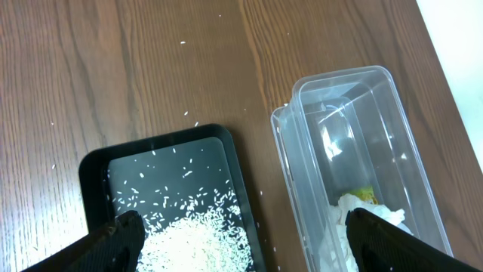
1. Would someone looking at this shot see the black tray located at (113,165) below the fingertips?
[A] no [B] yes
A
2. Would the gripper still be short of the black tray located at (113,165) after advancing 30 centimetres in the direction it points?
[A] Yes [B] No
B
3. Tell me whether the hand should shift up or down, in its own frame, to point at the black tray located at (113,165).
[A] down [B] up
A
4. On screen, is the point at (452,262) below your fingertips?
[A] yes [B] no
A
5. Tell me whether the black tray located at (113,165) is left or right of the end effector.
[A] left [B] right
A
